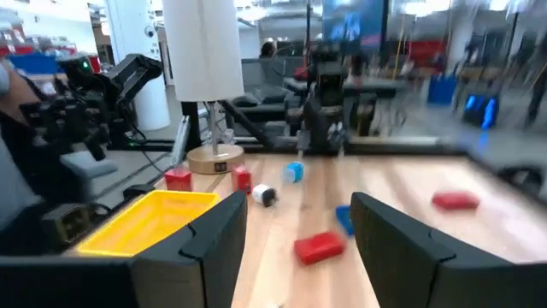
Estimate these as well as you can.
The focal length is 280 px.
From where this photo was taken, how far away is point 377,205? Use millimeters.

Looks like 90 millimeters.

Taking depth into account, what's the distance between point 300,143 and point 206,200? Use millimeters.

About 388 millimeters.

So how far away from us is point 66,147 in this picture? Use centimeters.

Roughly 46 centimeters.

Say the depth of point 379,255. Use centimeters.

About 8 centimeters.

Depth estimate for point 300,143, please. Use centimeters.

75 centimeters.

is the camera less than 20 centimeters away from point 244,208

yes

